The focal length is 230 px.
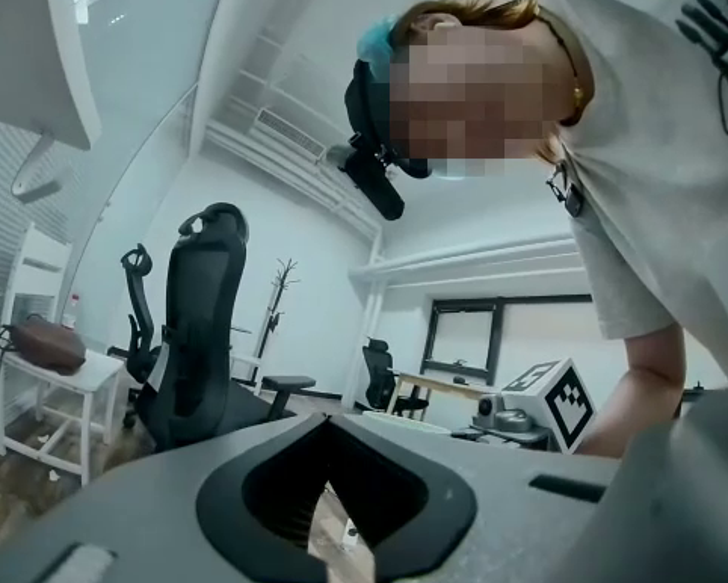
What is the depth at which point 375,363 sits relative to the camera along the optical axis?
278.6cm

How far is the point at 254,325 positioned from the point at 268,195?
6.259 ft

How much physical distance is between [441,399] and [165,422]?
9.991ft

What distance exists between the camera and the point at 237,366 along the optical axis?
2562mm

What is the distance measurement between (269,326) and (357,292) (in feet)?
5.632

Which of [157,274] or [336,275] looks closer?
[157,274]

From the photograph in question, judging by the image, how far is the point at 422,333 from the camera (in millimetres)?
3230

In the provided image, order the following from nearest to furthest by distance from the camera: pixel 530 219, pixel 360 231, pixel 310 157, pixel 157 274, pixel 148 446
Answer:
1. pixel 148 446
2. pixel 157 274
3. pixel 530 219
4. pixel 310 157
5. pixel 360 231

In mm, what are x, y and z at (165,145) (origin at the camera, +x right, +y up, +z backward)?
(-1652, 1293, -1318)

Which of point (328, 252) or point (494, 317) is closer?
point (494, 317)

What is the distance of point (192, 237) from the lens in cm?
59.9

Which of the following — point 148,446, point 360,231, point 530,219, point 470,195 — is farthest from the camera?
point 360,231

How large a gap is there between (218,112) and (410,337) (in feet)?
13.525

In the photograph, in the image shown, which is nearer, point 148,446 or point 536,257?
point 148,446

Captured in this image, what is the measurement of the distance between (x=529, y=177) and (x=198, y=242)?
11.848 feet

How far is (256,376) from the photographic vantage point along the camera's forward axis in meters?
2.616

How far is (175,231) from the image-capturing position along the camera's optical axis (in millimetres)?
2090

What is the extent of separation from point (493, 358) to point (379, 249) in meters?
2.451

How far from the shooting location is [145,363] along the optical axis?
0.934 meters

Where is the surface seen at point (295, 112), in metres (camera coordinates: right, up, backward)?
(-0.869, 2.467, -2.553)

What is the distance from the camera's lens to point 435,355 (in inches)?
123.67

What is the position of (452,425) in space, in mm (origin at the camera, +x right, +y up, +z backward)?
(1159, -1679, -2563)

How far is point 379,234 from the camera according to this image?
153.77 inches
